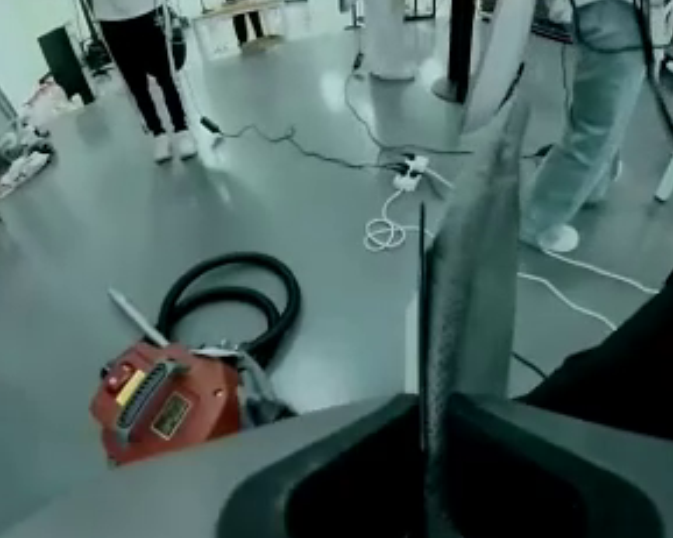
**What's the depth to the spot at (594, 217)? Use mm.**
1161

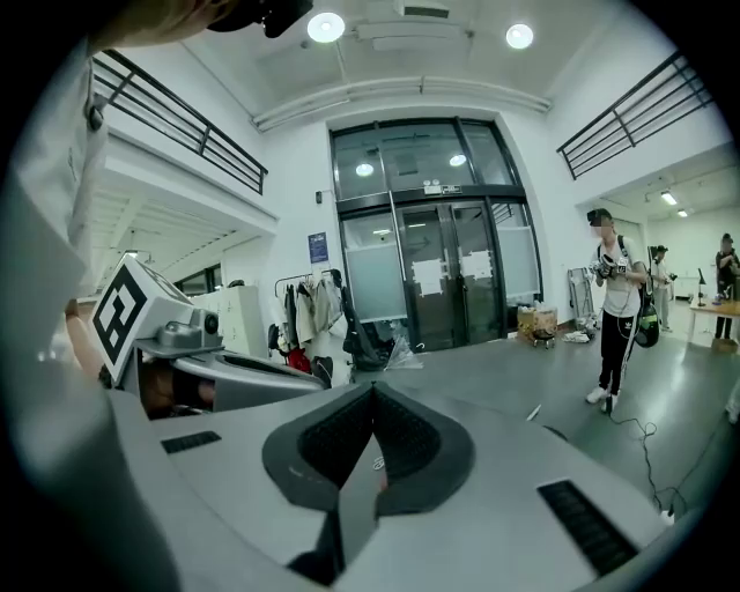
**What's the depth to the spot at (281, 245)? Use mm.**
2601

